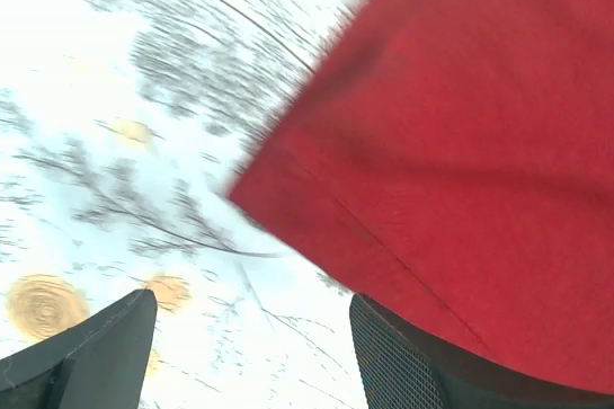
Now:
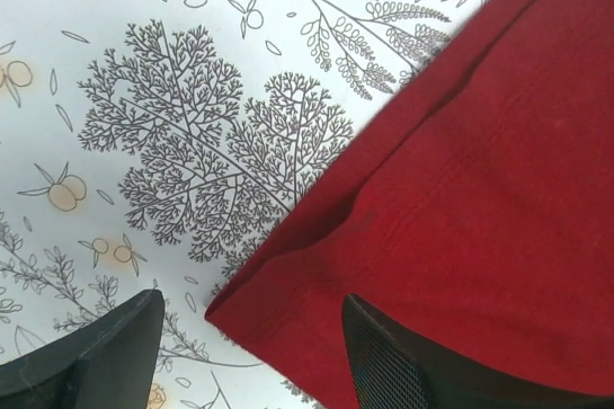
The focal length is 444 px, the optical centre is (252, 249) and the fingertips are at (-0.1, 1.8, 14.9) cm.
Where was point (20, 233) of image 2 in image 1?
[36, 116]
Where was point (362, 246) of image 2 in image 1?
[394, 98]
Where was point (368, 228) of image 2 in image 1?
[401, 76]
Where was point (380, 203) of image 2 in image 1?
[414, 46]
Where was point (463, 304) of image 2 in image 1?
[518, 167]
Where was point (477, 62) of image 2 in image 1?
out of view
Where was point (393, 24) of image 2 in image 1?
out of view
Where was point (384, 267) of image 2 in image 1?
[422, 125]
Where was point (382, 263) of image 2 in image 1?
[419, 119]
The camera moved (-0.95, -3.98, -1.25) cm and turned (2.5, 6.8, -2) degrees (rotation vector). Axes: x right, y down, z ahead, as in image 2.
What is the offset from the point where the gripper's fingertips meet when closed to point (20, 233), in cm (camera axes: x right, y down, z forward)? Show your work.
In image 1: (36, 116)
Lens distortion: small
Corrected for the turn = (36, 116) rotated by (-2.5, -6.8, 2) degrees = (-25, 120)
Shift in y = 120 − 233 = -113 px
Pixels from centre = 120 − 249 = -129 px
Depth = (focal length × move down − pixels from centre × move ahead) / shift = (444 × (-3.98) − (-129) × (-1.25)) / (-113) = (-1767.12 − 161.25) / (-113) = -1928.37 / (-113) = 17.1 cm
Right of the camera = (x − centre x) × depth / focal length = (20 − 252) × 17.1 / 444 = -8.9 cm
Down from the camera = (y − centre y) × depth / focal length = (233 − 249) × 17.1 / 444 = -0.6 cm
From the fingertips = (right, down, depth) − fingertips = (-8.9, -0.6, 17.1) − (-0.1, 1.8, 14.9) = (-8.8, -2.4, 2.2) cm
Between the fingers? no
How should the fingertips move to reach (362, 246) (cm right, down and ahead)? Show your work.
In image 1: (394, 98)
Lens distortion: small
Corrected for the turn = (394, 98) rotated by (-2.5, -6.8, 2) degrees = (341, 127)
Shift in y = 127 − 246 = -119 px
Pixels from centre = 127 − 249 = -122 px
Depth = (focal length × move down − pixels from centre × move ahead) / shift = (444 × (-3.98) − (-122) × (-1.25)) / (-119) = (-1767.12 − 152.5) / (-119) = -1919.62 / (-119) = 16.1 cm
Right of the camera = (x − centre x) × depth / focal length = (362 − 252) × 16.1 / 444 = 4.0 cm
Down from the camera = (y − centre y) × depth / focal length = (246 − 249) × 16.1 / 444 = -0.1 cm
From the fingertips = (right, down, depth) − fingertips = (4.0, -0.1, 16.1) − (-0.1, 1.8, 14.9) = (4.1, -1.9, 1.2) cm
Between the fingers? no
